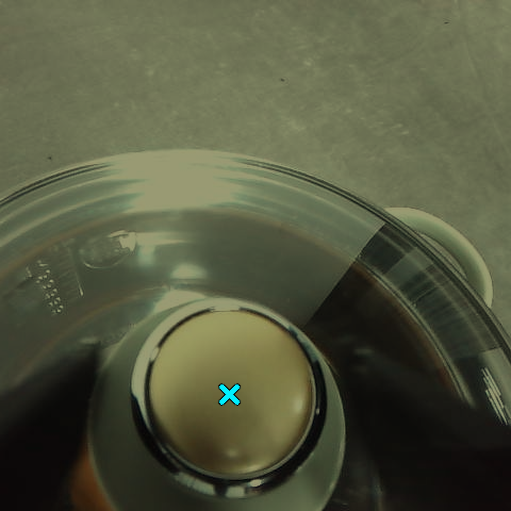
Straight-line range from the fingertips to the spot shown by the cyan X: 23 millimetres.
